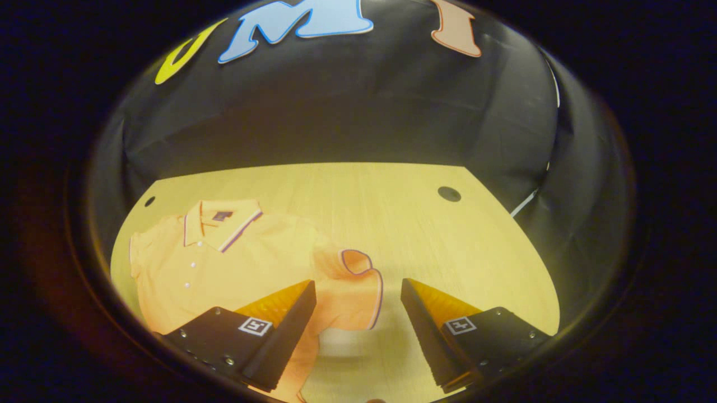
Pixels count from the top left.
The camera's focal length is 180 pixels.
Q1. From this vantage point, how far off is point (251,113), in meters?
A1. 0.319 meters

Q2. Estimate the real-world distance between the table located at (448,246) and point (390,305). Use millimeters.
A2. 131 millimeters

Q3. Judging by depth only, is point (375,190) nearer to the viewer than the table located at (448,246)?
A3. no

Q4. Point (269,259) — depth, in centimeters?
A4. 21.0 centimeters

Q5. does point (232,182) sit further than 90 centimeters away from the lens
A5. no

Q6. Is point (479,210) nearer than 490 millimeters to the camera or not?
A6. yes

